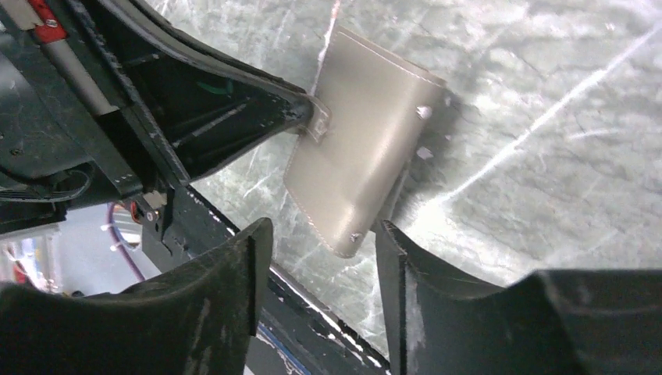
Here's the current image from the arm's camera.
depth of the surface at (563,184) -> 14.6 centimeters.
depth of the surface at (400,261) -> 9.8 centimeters.
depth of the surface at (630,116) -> 12.9 centimeters.
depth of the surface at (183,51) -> 14.3 centimeters.
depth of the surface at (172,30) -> 15.8 centimeters.
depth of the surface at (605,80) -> 13.1 centimeters.
